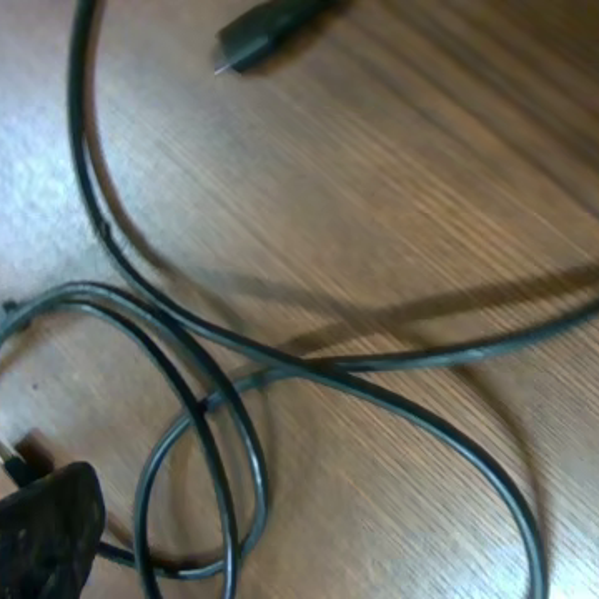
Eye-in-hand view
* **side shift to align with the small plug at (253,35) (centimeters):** left: 4
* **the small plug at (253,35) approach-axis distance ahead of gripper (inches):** 5
